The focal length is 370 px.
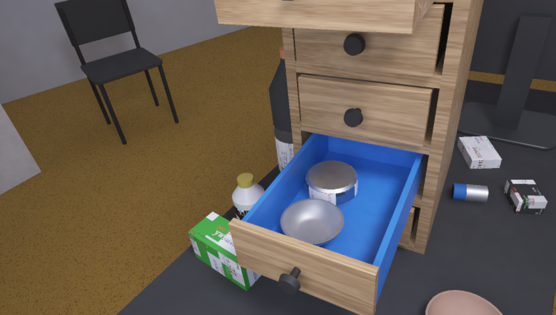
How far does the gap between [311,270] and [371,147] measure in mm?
304

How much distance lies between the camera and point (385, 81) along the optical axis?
50.8 cm

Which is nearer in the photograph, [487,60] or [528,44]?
[528,44]

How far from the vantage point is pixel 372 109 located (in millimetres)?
530

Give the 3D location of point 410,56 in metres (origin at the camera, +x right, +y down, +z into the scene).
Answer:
(0.166, -0.127, 0.461)

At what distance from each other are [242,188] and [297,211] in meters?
0.140

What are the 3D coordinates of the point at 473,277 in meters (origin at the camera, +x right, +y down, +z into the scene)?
(0.320, 0.196, 0.607)

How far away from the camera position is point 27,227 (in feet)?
6.200

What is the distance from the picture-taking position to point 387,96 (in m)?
0.507

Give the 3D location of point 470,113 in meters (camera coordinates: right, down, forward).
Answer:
(0.517, -0.117, 0.993)

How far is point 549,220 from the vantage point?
0.685 m

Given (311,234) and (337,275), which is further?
(311,234)

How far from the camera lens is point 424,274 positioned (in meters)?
0.620

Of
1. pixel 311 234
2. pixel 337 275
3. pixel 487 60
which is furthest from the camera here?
pixel 487 60

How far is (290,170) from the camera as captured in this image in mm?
582

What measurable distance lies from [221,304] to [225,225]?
0.433 ft

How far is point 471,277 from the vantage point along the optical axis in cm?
60.7

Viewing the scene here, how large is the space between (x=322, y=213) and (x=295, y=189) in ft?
0.229

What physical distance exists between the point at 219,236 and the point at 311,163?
0.675 feet

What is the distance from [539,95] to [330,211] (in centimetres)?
86.6

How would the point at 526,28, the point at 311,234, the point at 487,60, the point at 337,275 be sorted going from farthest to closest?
the point at 487,60 → the point at 526,28 → the point at 311,234 → the point at 337,275

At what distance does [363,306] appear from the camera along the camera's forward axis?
1.408 feet
